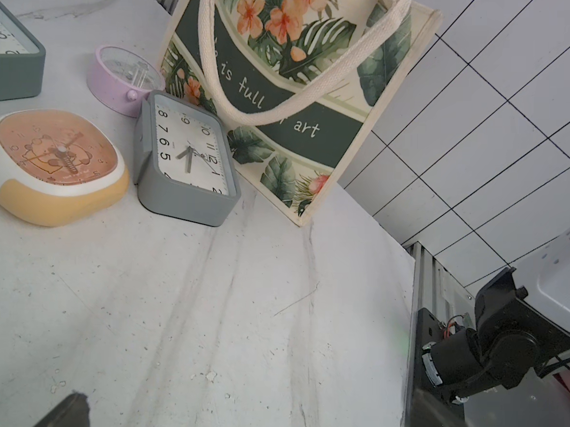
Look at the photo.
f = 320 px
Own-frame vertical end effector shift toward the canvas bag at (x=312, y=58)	up
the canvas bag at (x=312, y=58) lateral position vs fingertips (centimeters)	right: 7
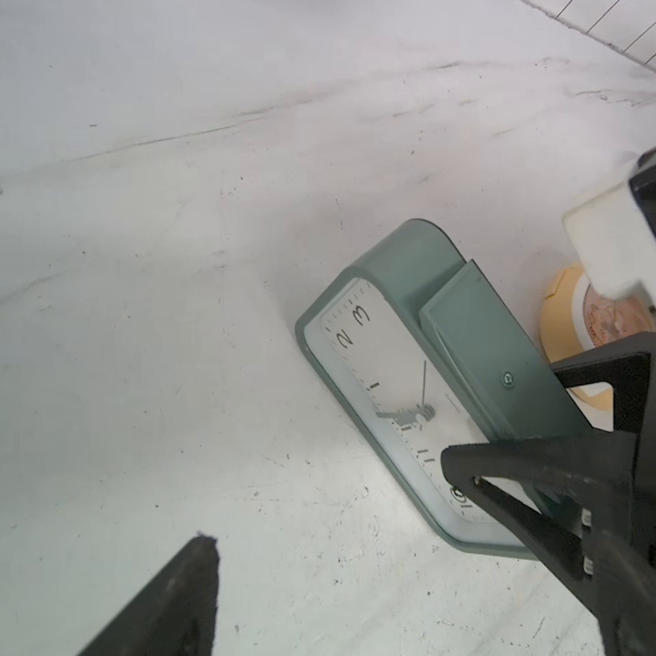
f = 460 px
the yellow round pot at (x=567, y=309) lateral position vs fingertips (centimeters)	right: 12
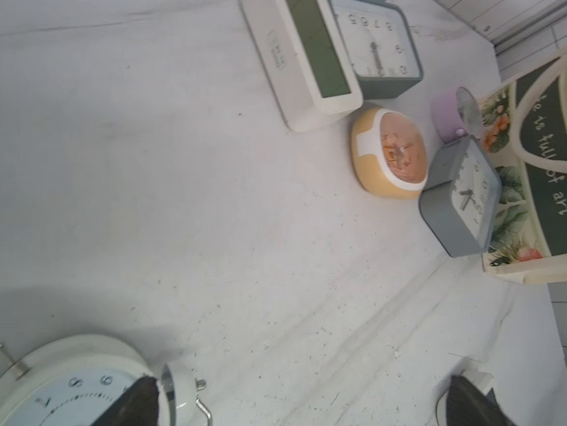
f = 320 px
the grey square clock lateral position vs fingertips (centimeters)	right: 21
